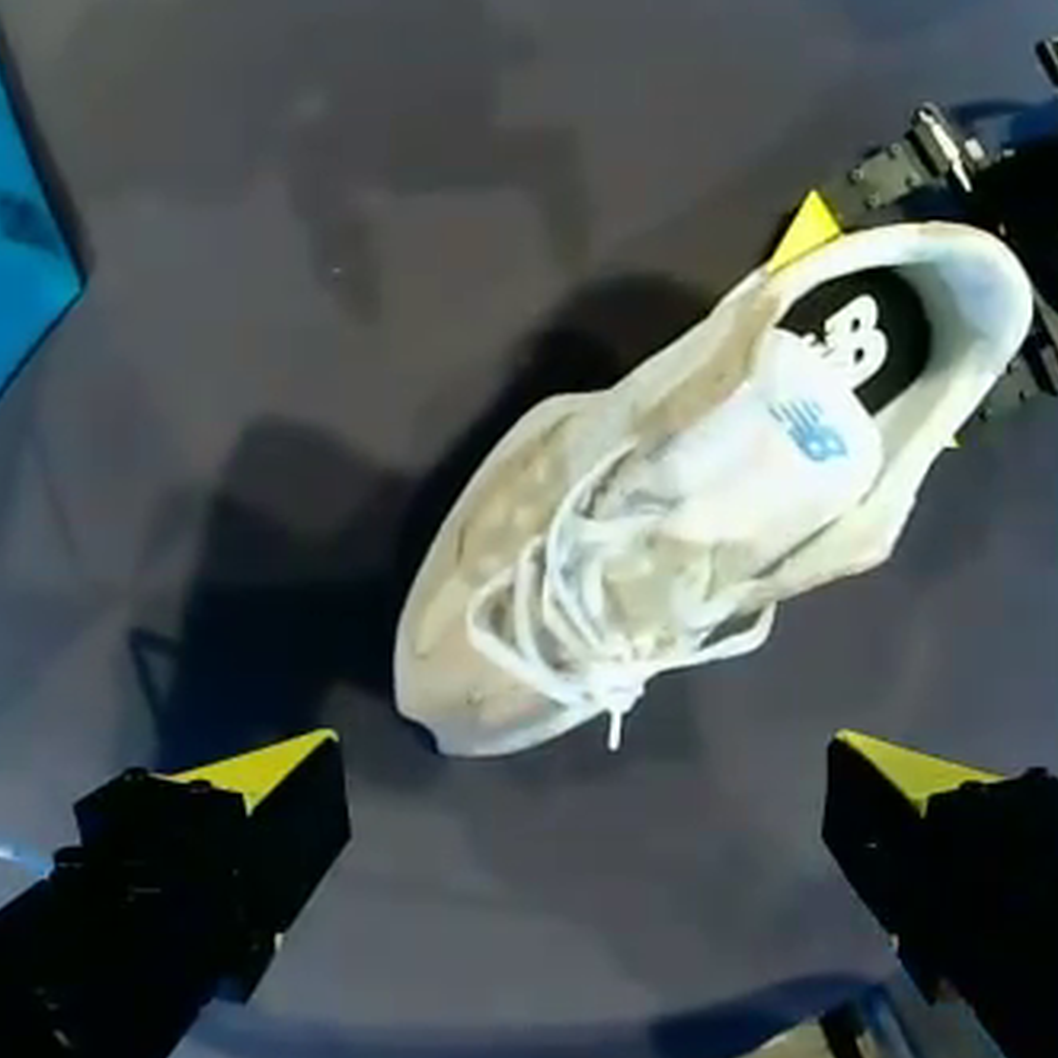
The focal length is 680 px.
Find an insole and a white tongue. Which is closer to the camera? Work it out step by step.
Insole: at (867, 321), depth ≈ 25.6 cm
White tongue: at (781, 455), depth ≈ 20.7 cm
Comparison: 20.7 < 25.6
Closer to the camera: white tongue
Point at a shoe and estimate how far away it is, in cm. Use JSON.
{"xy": [628, 544], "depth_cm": 21.8}
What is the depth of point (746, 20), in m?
0.274
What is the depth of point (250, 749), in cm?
30.4
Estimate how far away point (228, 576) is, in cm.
29.4
